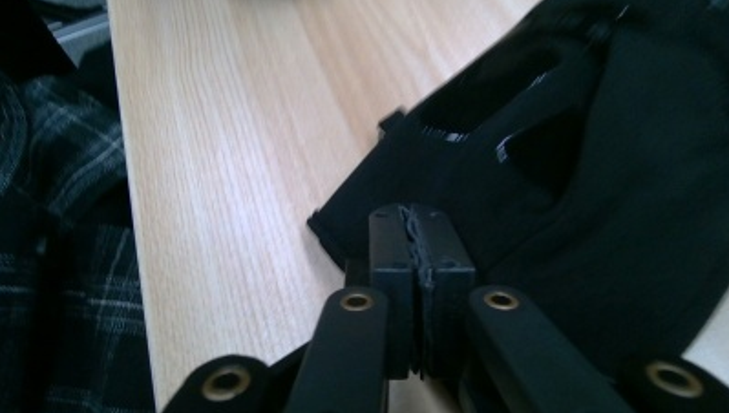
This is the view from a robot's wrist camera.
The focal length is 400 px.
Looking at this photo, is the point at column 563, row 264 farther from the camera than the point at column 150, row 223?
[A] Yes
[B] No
[B]
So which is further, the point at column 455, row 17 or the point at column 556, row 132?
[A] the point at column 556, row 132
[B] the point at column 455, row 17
[B]
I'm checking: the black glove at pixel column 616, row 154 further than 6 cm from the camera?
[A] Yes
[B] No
[A]
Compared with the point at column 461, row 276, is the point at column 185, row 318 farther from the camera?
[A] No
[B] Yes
[B]
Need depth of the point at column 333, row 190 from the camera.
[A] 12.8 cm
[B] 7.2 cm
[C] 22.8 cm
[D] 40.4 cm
[A]
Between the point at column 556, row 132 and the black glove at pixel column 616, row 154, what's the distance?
1.7 cm
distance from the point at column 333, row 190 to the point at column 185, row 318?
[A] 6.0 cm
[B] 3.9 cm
[A]
